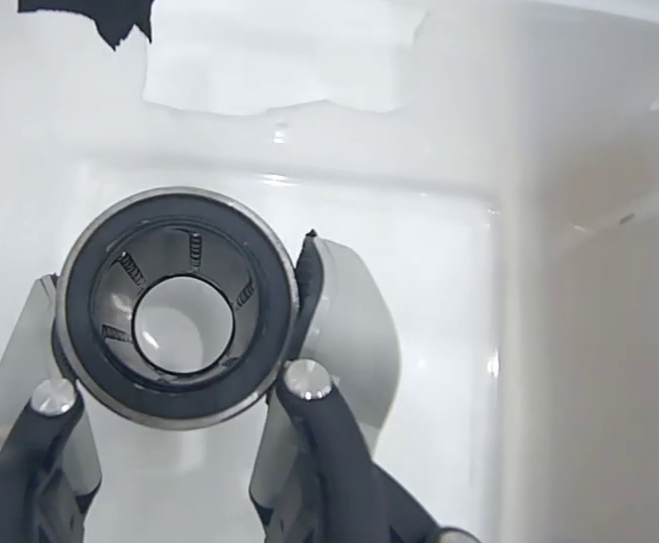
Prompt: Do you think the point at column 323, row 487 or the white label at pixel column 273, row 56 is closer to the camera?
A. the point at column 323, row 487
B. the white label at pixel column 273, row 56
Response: A

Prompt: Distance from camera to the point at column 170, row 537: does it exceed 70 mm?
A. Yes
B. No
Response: A

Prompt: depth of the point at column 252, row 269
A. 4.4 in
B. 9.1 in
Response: A

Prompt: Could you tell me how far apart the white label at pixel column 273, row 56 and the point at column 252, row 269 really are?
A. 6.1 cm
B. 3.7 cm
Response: A

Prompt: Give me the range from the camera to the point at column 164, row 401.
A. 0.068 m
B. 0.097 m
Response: B

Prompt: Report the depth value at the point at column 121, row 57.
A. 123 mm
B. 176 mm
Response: A

